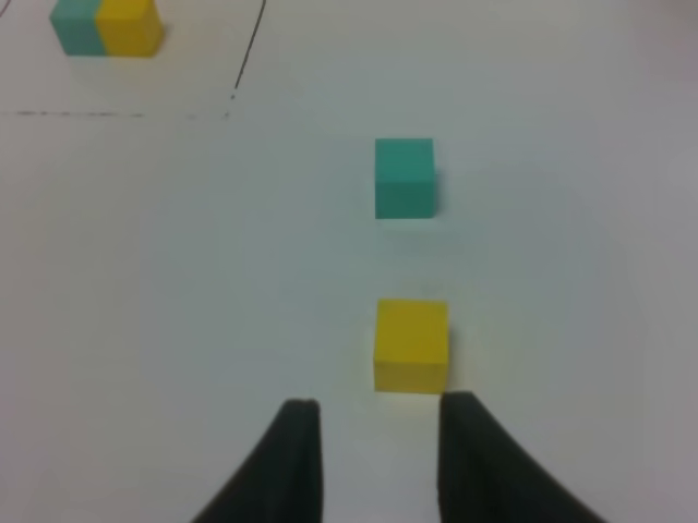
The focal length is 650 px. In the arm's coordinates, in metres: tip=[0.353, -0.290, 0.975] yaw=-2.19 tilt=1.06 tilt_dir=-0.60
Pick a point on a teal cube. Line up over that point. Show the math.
Teal cube: at (404, 178)
Going straight down, the gripper lands: below the image
Offset right in the image ≈ 0.027 m
Offset up in the image ≈ 0.248 m
Image right, in the arm's axes = (cos(yaw), sin(yaw)) = (cos(-2.19), sin(-2.19)) = (-0.580, -0.814)
Image up, in the arm's axes = (-sin(yaw), cos(yaw)) = (0.814, -0.580)
Move = offset right × image right + offset up × image up = 0.027 × (-0.580, -0.814) + 0.248 × (0.814, -0.580) = (0.186, -0.166) m
Target = tip + move = (0.353, -0.290) + (0.186, -0.166) = (0.539, -0.456) m
Length of the move = √(0.186² + (-0.166)²) = 0.249 m
Lined up before moving (within 0.02 m)? 0.249 ≥ 0.02, so no
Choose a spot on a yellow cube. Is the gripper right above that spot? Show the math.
Yellow cube: at (411, 344)
Going straight down, the gripper lands: below the image
Offset right in the image ≈ 0.025 m
Offset up in the image ≈ 0.129 m
Image right, in the arm's axes = (cos(yaw), sin(yaw)) = (cos(-2.19), sin(-2.19)) = (-0.580, -0.814)
Image up, in the arm's axes = (-sin(yaw), cos(yaw)) = (0.814, -0.580)
Move = offset right × image right + offset up × image up = 0.025 × (-0.580, -0.814) + 0.129 × (0.814, -0.580) = (0.091, -0.095) m
Target = tip + move = (0.353, -0.290) + (0.091, -0.095) = (0.444, -0.385) m
Length of the move = √(0.091² + (-0.095)²) = 0.132 m
Lined up (within 0.02 m)? 0.132 ≥ 0.02, so no
